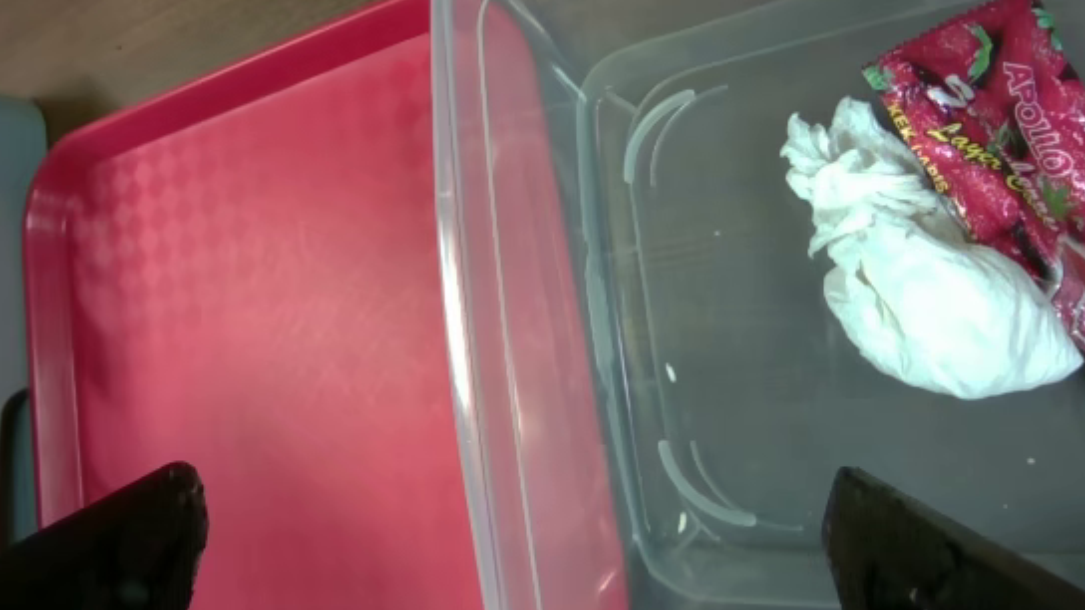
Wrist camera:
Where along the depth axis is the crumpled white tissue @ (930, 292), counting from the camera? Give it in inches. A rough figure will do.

About 6 inches

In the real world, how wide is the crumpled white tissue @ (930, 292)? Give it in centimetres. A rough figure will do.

About 4 centimetres

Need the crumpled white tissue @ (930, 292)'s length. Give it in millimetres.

About 87 millimetres

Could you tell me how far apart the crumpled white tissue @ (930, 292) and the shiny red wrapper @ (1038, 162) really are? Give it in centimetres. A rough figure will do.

About 5 centimetres

